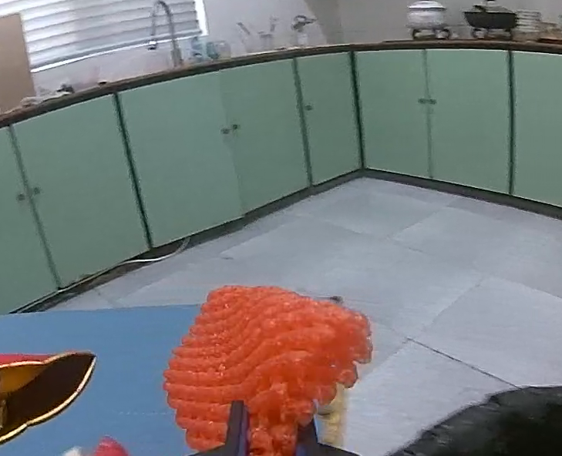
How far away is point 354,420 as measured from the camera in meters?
1.008

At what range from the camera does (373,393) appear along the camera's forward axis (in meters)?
1.090

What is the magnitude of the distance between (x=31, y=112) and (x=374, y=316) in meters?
1.402

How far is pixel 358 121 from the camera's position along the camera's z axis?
2676mm

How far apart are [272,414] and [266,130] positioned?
2.214 m

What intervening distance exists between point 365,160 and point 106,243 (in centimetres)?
157.6

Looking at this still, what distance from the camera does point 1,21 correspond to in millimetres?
1557

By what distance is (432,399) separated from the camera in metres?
1.035

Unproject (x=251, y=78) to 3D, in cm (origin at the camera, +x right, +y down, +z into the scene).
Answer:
(-13.2, -70.5, 214.1)

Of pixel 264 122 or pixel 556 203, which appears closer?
pixel 556 203

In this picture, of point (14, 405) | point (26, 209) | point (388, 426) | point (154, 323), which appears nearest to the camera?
point (14, 405)

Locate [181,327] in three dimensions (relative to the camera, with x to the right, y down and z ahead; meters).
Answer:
(-0.112, 0.111, 0.515)

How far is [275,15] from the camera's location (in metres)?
2.794

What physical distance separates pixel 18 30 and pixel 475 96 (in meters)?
2.030

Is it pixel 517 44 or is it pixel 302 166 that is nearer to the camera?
pixel 517 44

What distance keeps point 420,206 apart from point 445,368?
4.031 ft

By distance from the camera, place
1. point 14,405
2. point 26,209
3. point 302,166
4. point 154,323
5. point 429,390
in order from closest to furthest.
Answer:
point 14,405, point 154,323, point 429,390, point 26,209, point 302,166

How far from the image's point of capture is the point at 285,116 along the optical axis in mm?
2322

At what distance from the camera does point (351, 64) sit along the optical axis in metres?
2.555

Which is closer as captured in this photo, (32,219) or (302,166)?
(32,219)

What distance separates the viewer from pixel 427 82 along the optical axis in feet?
7.358

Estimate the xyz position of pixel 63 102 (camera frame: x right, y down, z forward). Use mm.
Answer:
(-811, -499, 1619)

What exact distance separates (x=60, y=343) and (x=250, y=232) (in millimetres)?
1678
